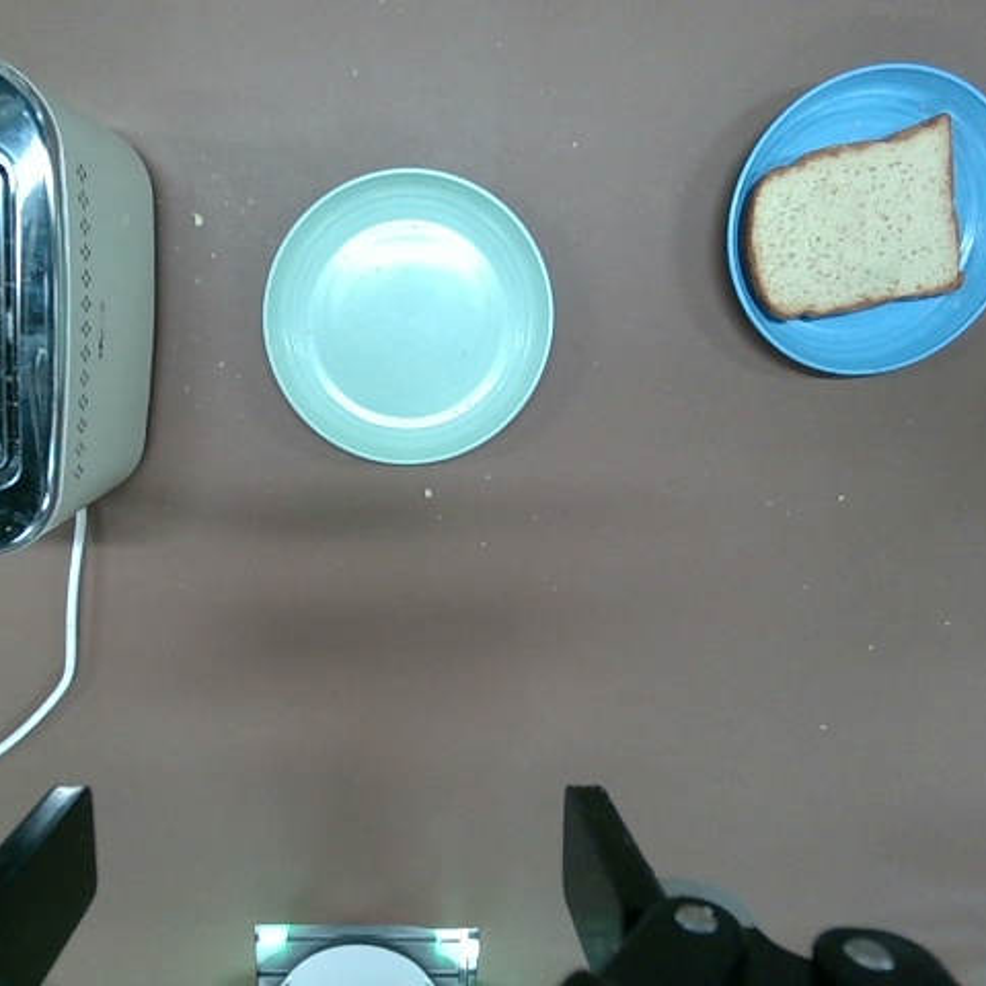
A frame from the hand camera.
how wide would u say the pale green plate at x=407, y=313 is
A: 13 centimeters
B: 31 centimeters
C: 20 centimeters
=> C
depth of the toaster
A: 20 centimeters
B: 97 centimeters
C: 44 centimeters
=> C
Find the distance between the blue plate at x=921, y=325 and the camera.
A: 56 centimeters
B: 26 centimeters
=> A
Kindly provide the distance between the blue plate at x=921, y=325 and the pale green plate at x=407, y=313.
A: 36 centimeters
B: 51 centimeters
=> A
